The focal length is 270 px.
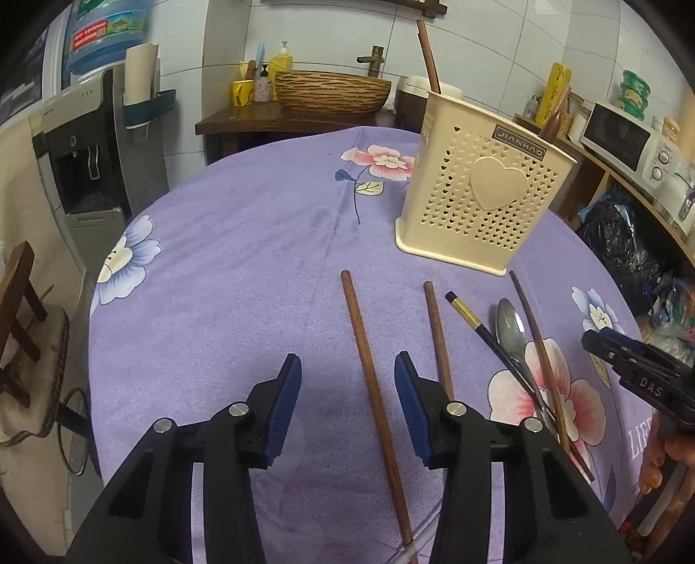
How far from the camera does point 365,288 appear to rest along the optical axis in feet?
0.718

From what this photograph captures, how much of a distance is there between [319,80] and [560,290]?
732 millimetres

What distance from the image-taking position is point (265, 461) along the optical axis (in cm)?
6.3

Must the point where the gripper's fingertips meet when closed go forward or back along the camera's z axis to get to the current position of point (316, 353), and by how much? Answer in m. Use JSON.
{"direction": "forward", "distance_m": 0.043}

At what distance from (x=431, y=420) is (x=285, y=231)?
0.219 m

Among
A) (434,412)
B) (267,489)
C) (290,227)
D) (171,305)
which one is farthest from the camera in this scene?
(290,227)

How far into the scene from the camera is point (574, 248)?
1.213ft

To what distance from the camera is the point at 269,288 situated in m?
0.203

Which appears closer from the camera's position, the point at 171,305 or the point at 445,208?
the point at 171,305

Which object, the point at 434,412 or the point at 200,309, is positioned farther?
the point at 200,309

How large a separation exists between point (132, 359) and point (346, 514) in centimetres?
17.2

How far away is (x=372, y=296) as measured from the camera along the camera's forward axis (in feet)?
0.705

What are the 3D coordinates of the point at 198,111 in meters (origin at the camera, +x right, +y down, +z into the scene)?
(-0.463, -0.557, 0.589)

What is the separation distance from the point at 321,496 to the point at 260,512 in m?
0.035

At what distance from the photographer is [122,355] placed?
0.457 feet

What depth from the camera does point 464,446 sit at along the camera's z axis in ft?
0.197

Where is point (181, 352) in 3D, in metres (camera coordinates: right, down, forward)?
(-0.114, 0.042, 0.154)

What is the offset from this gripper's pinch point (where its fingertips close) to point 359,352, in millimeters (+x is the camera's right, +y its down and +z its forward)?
(8, 7, 47)

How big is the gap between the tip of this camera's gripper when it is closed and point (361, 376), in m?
0.043

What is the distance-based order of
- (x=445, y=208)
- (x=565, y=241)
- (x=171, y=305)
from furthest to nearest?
(x=565, y=241), (x=445, y=208), (x=171, y=305)

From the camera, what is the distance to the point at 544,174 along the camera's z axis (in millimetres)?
169

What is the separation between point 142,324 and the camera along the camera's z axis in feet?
0.521

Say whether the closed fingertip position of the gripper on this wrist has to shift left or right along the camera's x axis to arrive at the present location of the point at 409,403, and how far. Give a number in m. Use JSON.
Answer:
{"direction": "right", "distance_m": 0.023}

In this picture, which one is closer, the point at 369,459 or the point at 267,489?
the point at 267,489

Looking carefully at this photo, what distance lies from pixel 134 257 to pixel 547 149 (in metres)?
0.386

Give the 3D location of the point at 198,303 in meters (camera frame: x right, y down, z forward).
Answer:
(-0.115, 0.009, 0.182)

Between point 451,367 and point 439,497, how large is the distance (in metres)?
0.095
